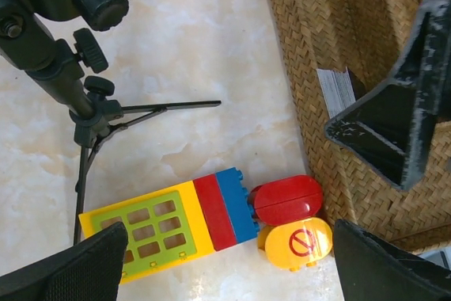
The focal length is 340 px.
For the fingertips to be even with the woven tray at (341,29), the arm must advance 10.5 in.
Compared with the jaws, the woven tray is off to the right.
